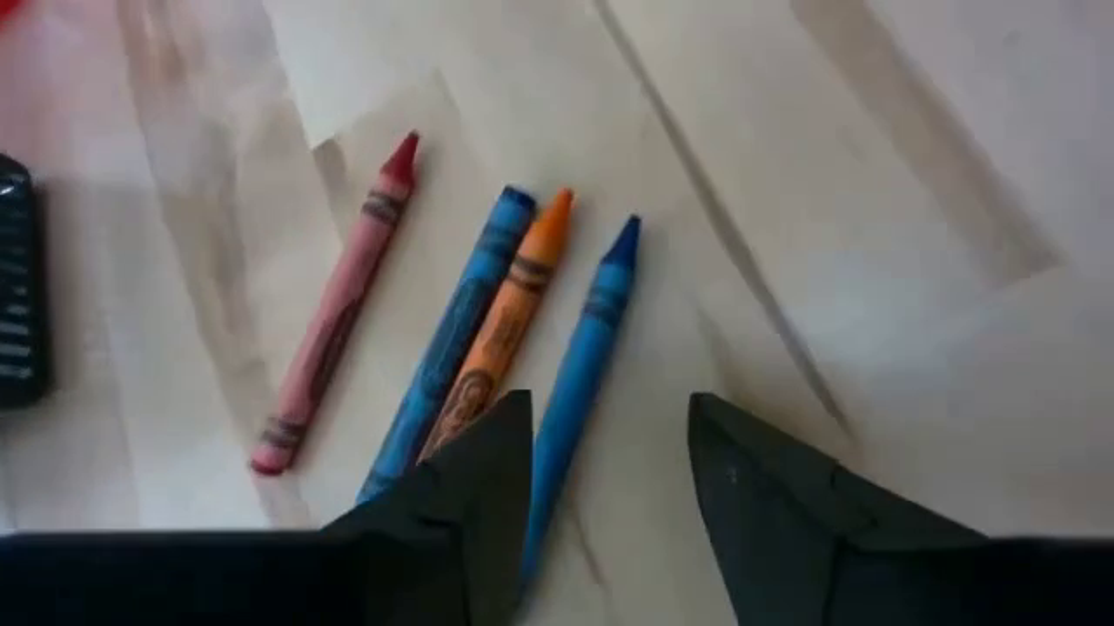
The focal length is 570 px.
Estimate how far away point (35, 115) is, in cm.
20.4
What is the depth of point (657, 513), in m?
0.110
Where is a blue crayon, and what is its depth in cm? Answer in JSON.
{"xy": [512, 214], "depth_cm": 12.3}
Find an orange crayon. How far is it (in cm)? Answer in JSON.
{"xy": [540, 253], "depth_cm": 12.0}
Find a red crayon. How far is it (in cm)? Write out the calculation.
Location: (369, 237)
Edges: (266, 473), (413, 133)
Size in the image = √((413 − 266)² + (473 − 133)²) = 370 px
Actual size ≈ 9.1 cm
Distance = focal length × actual size ÷ size in the image = 570 × 9.1 ÷ 370 = 14.0 cm
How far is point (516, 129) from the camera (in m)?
0.134
